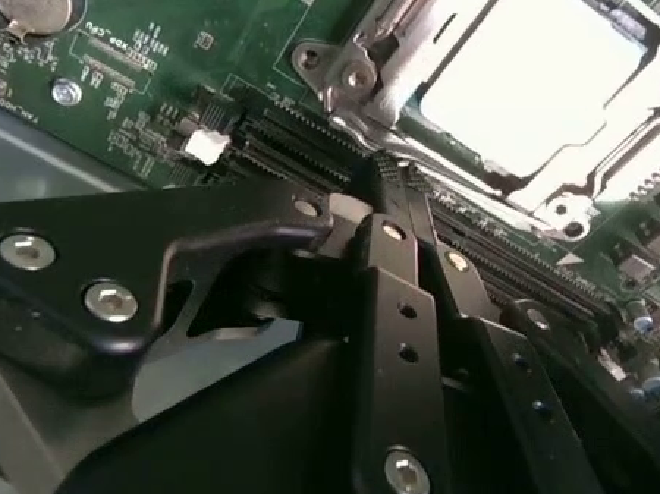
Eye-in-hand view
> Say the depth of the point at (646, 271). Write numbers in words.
one hundred seventy-four millimetres
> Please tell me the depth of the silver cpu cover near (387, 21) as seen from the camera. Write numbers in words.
one hundred thirty-six millimetres
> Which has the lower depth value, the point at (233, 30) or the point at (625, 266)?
the point at (233, 30)
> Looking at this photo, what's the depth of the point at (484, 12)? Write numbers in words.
one hundred thirty-two millimetres
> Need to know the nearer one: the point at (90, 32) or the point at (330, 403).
the point at (330, 403)
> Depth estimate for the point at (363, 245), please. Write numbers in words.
one hundred eleven millimetres
